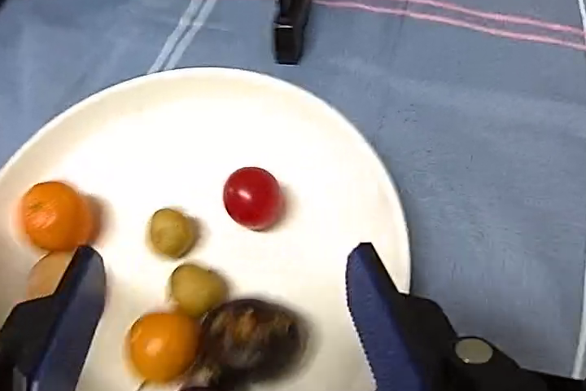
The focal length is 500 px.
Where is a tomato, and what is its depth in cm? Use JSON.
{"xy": [253, 196], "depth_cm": 25.4}
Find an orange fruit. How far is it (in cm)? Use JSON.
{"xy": [163, 345], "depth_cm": 20.8}
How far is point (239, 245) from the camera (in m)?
0.264
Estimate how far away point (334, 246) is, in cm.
24.5
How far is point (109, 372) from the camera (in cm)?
23.7
